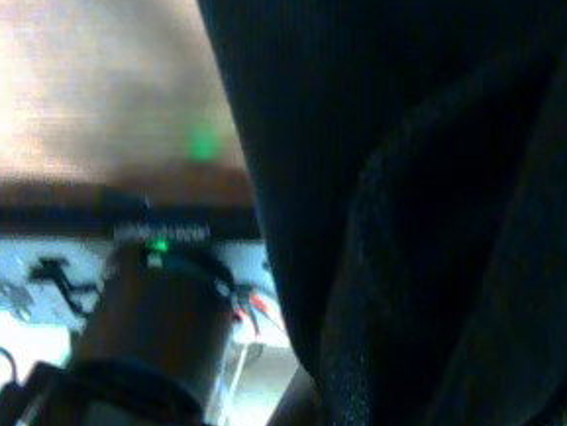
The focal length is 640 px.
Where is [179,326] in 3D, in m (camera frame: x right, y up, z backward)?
(-0.045, -0.050, -0.294)

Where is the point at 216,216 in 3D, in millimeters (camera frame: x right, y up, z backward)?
(-30, -1, -304)

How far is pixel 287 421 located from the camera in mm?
74

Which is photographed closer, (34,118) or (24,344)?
(34,118)

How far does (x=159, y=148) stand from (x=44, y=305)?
90 mm

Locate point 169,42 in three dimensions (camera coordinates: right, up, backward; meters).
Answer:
(-0.044, 0.068, -0.254)

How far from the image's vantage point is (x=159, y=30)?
0.250 metres

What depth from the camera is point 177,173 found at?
0.302m

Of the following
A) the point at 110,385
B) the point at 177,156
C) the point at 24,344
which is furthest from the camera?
the point at 24,344

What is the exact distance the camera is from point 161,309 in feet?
0.967

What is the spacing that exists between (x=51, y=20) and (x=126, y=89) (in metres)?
0.038

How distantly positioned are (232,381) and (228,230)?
3.12 inches

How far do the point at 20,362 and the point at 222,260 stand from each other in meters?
0.118

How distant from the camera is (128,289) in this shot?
0.975ft

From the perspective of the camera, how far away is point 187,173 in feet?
0.988

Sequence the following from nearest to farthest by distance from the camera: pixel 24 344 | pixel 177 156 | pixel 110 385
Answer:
pixel 110 385
pixel 177 156
pixel 24 344

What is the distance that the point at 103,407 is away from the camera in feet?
0.863

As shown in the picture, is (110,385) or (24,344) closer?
(110,385)

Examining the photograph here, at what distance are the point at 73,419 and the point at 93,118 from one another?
0.123 metres

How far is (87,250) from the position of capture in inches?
12.13

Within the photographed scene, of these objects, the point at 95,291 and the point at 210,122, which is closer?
the point at 210,122

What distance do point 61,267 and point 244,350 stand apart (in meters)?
0.095

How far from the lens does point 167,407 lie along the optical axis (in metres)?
0.277
